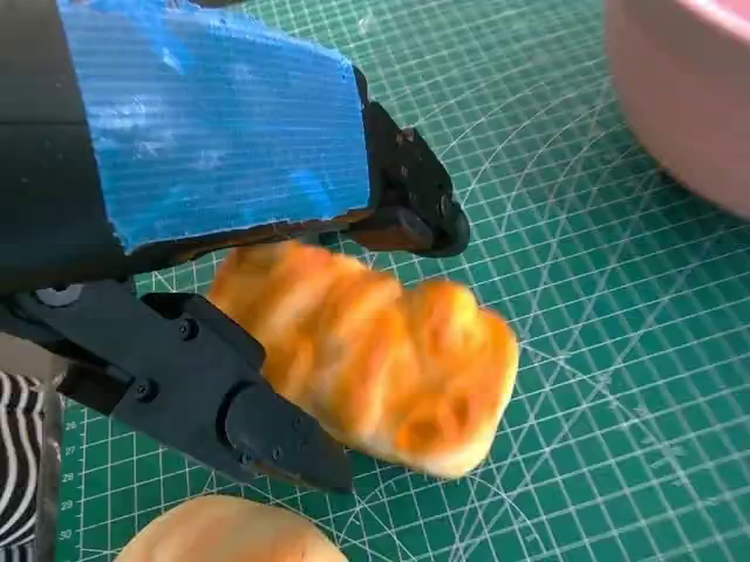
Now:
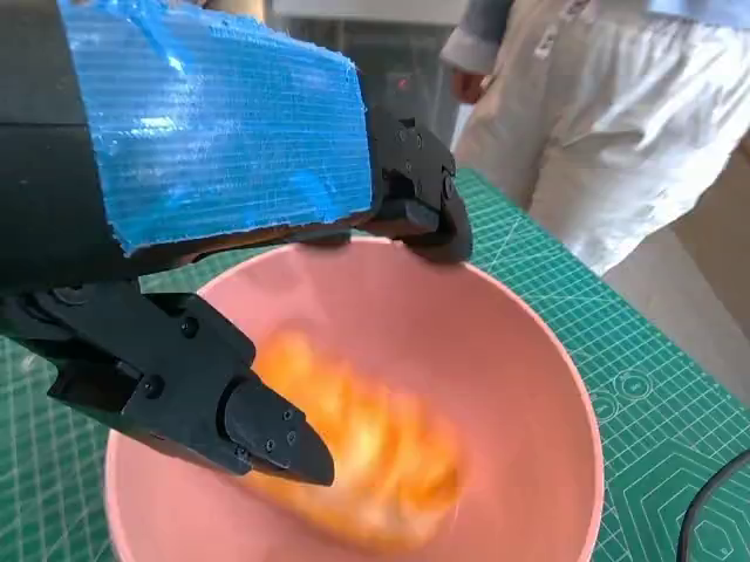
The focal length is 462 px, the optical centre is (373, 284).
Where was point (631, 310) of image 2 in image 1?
out of view
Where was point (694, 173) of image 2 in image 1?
out of view
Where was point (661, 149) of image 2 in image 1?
out of view
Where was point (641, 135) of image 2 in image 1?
out of view
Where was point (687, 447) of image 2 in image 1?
out of view
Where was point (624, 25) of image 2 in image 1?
out of view
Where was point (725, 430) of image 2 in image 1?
out of view
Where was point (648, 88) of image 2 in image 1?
out of view
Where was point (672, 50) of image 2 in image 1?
out of view
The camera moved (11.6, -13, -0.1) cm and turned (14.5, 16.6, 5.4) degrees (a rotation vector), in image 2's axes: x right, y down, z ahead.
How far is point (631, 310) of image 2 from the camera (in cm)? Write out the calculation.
Match in image 1: out of view, so can't triangulate
Depth by eye ≈ 36.0 cm
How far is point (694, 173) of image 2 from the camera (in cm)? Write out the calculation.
Match in image 1: out of view, so can't triangulate
Depth by eye ≈ 51.9 cm
